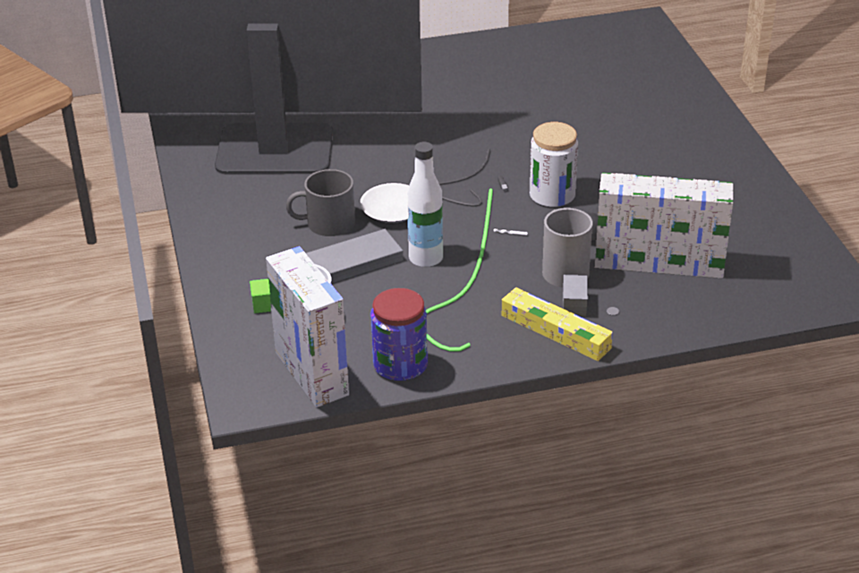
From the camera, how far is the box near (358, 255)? 2.68 m.
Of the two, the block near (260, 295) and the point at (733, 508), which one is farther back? The point at (733, 508).
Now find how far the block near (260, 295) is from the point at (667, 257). 0.70 m.
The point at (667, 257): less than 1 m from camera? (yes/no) No.
